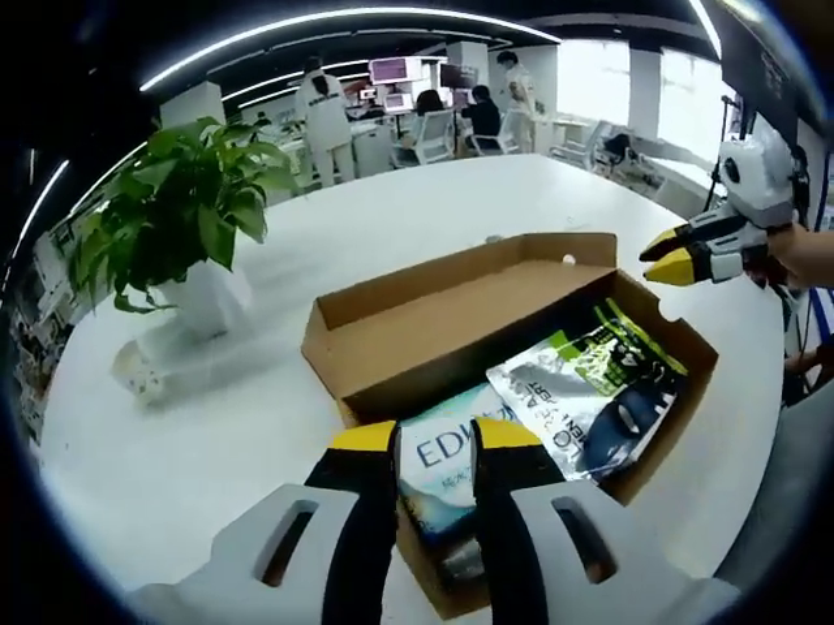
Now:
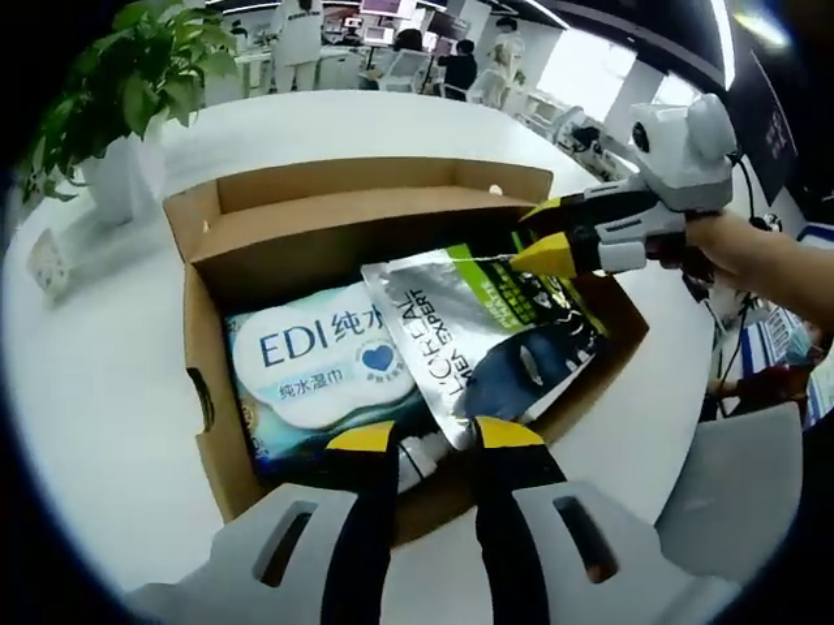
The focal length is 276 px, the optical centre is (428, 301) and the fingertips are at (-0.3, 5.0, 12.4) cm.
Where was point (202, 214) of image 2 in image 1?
[322, 342]
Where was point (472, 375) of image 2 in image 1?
[586, 439]
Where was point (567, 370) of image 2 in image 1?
[656, 414]
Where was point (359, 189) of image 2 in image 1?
[448, 287]
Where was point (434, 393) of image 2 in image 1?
[562, 459]
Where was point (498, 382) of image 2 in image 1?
[606, 439]
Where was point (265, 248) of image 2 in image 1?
[405, 375]
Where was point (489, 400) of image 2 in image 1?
[601, 454]
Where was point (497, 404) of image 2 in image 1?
[607, 456]
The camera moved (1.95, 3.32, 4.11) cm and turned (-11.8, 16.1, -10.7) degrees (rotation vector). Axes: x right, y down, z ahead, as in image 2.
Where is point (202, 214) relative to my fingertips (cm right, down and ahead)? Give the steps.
In image 1: (322, 342)
Lens distortion: too large to triangulate
Estimated depth ≈ 15.0 cm
Right of the camera ≈ -17.2 cm
Down from the camera ≈ -6.6 cm
Offset = (right, down, depth) - fingertips = (-17.2, -6.6, 15.0) - (-0.3, 5.0, 12.4) = (-16.9, -11.6, 2.6) cm
Between the fingers? no
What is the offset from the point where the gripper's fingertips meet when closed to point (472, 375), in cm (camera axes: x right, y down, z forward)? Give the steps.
In image 1: (586, 439)
Lens distortion: too large to triangulate
Estimated depth ≈ 13.8 cm
Right of the camera ≈ 2.3 cm
Down from the camera ≈ 3.9 cm
Offset = (right, down, depth) - fingertips = (2.3, 3.9, 13.8) - (-0.3, 5.0, 12.4) = (2.6, -1.1, 1.4) cm
Between the fingers? maybe
